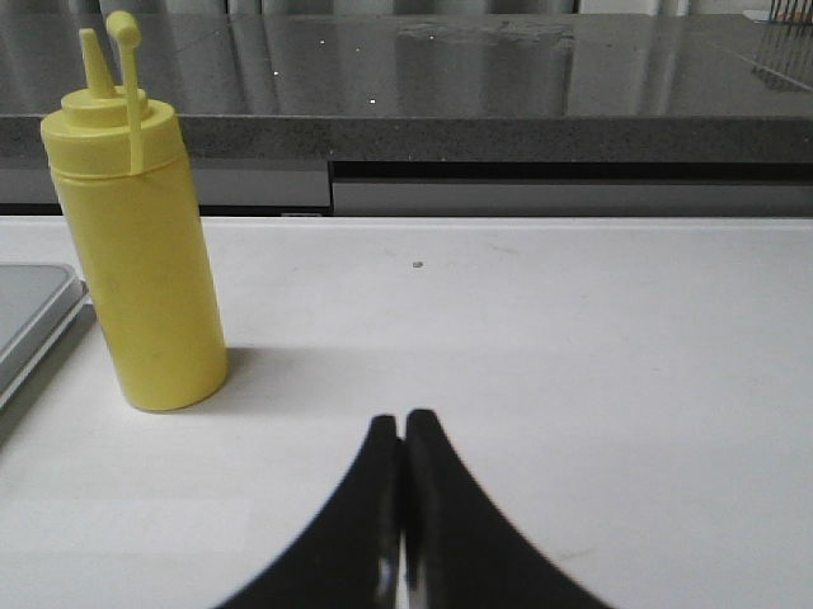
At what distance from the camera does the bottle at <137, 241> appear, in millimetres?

About 304 mm

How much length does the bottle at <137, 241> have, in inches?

About 7.9 in

